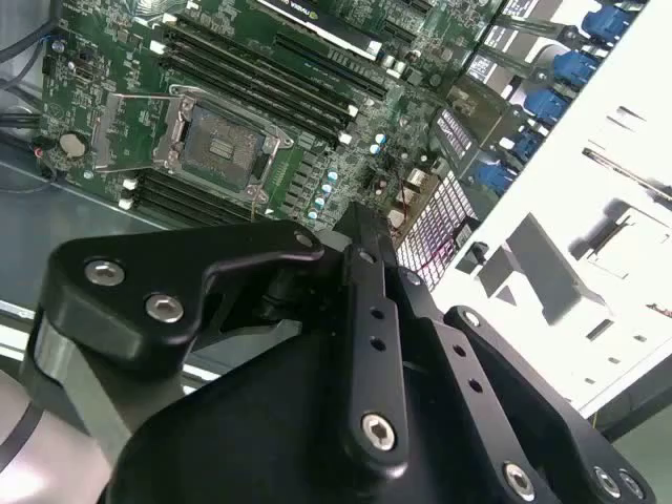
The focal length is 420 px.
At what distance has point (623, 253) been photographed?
1.251 feet

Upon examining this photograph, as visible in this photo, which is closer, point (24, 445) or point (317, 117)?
point (317, 117)

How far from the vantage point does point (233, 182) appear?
1.168ft

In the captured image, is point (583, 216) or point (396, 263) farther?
point (583, 216)

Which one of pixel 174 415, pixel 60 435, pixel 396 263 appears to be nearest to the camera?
pixel 174 415

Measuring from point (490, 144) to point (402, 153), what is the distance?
0.112 metres

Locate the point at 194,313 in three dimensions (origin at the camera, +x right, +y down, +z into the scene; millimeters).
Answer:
(-24, 11, 73)

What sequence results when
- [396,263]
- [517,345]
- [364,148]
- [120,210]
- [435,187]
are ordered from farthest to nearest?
[517,345] > [120,210] > [364,148] > [435,187] > [396,263]

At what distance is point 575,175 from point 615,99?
0.210 meters

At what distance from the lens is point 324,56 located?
0.995 ft

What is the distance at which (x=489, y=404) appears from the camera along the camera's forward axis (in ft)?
0.259

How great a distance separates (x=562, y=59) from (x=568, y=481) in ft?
0.619

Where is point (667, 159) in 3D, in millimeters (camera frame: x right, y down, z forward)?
(282, -77, 348)

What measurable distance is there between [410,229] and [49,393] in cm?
28.7

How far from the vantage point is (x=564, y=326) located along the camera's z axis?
0.878 ft

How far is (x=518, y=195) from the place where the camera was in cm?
19.5

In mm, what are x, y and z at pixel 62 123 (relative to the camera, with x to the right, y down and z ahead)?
(-223, -104, 337)

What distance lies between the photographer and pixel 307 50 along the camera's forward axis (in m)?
0.302

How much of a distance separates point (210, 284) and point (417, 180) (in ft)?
0.901

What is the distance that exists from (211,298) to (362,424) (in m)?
0.044

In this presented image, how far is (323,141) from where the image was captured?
337 mm

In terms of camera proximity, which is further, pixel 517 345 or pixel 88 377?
pixel 517 345

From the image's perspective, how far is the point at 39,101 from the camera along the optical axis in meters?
0.344
